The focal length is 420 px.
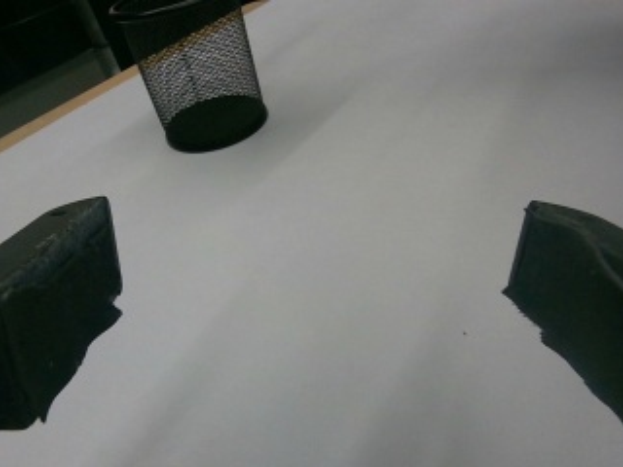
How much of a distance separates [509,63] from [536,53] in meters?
0.03

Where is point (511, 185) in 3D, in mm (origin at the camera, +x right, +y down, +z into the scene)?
(106, -25, 232)

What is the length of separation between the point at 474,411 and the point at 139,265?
0.17 m

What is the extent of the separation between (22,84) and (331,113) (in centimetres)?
169.2

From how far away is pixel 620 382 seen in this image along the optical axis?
0.07 meters

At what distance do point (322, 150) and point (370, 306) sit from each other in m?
0.14

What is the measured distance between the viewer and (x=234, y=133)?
0.31m

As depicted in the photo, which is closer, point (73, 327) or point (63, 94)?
point (73, 327)

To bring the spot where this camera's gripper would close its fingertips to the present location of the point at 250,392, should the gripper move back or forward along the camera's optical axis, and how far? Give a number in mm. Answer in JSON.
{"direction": "forward", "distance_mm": 49}

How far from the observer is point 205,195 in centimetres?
26.7

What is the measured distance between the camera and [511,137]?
0.27 m

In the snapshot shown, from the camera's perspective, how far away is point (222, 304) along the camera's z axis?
0.20 m

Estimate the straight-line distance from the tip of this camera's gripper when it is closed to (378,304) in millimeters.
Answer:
82

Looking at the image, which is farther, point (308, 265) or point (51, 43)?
point (51, 43)

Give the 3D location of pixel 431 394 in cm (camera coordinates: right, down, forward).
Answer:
(4.2, 5.7, 15.1)

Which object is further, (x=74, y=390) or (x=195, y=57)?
(x=195, y=57)

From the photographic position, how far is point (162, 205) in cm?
26.7

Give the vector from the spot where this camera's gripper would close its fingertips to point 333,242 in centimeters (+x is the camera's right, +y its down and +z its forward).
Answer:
(0.9, 0.2, 10.6)

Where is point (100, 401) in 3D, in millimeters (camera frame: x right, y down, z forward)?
(-86, 69, 166)

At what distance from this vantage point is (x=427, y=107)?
1.017 ft

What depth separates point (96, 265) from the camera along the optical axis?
0.08m

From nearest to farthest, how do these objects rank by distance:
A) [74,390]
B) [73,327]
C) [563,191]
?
[73,327] → [74,390] → [563,191]

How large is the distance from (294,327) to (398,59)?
0.29 meters

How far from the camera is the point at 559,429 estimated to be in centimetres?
13.7

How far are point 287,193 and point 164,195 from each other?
0.277ft

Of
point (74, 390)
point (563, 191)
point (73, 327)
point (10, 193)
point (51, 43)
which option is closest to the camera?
point (73, 327)

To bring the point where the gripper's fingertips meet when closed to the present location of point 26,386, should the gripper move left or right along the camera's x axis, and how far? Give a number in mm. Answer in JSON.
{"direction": "left", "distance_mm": 46}
